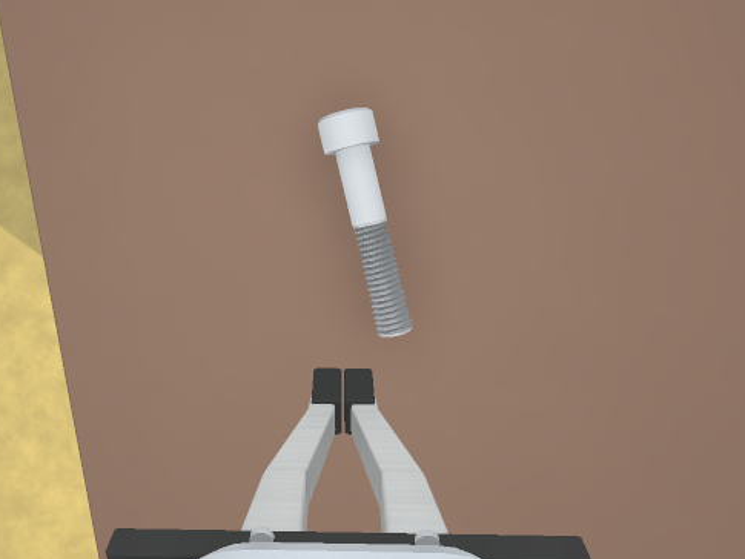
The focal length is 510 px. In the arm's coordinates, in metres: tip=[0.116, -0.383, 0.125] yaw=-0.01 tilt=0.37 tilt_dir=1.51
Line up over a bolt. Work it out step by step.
Bolt: pixel (367, 212)
Spot straight below the gripper: (337, 304)
Gap right in the image: about 0.015 m
Gap up in the image: about 0.053 m
Image right, in the arm's axes = (cos(yaw), sin(yaw)) = (cos(-0.01), sin(-0.01)) = (1.000, -0.010)
Image up, in the arm's axes = (-sin(yaw), cos(yaw)) = (0.010, 1.000)
Move = gap right * image right + gap up * image up = 0.015 * (1.000, -0.010) + 0.053 * (0.010, 1.000) = (0.016, 0.053) m
Target = tip + move = (0.116, -0.383) + (0.016, 0.053) = (0.132, -0.330) m
Distance to move = sqrt(0.016^2 + 0.053^2) = 0.055 m
Lined up already (within 0.02 m)? 0.055 >= 0.02, so no
